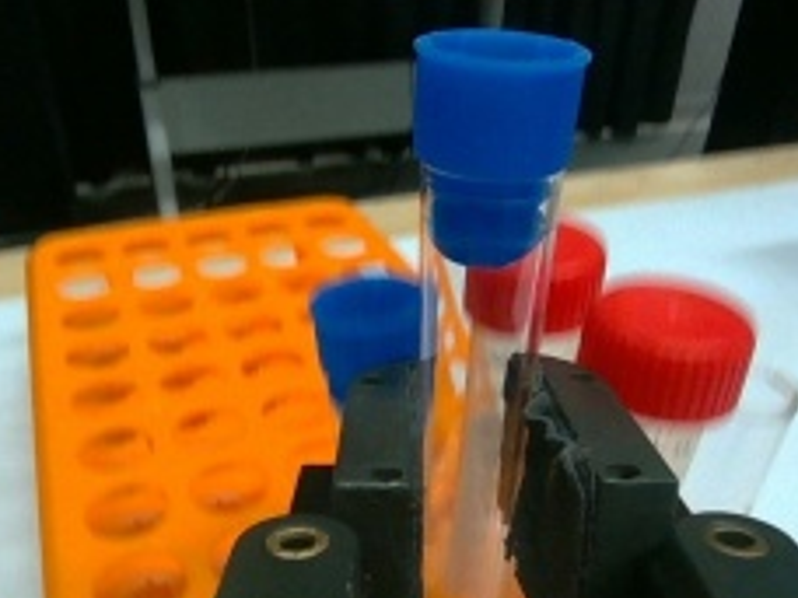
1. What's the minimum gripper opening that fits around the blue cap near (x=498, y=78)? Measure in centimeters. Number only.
1.3
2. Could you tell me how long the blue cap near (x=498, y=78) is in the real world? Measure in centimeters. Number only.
2.0
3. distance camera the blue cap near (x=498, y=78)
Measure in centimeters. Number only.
6.0
